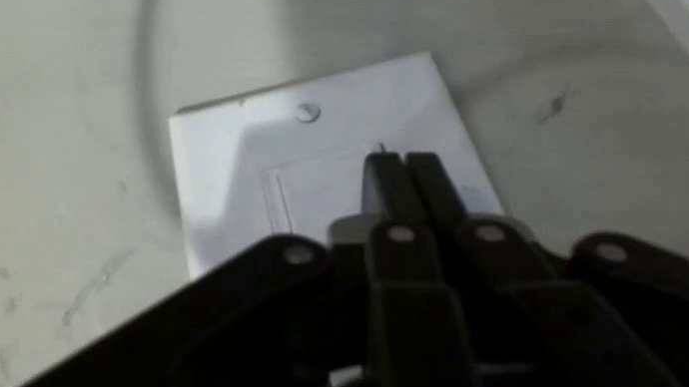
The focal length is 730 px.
Measured from the camera, the screw located at [308, 113] is 232 mm away.
The scene depth at the rectangular insert located at [319, 188] is 222 mm.
Measured from the camera, point [305, 147] is 228 mm away.
Relative to the camera, point [61, 186] sits at a depth of 223 mm.
In camera coordinates, point [146, 21] has a depth of 244 mm.
Along the camera's viewing axis, point [425, 384] is 88 mm out.
